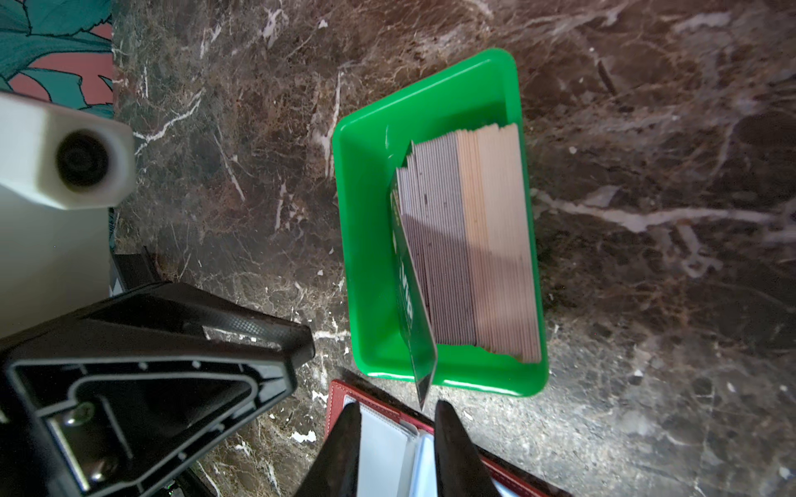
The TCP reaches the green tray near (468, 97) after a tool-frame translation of 3.5 cm to the right, 9.2 cm up and 8.2 cm forward.
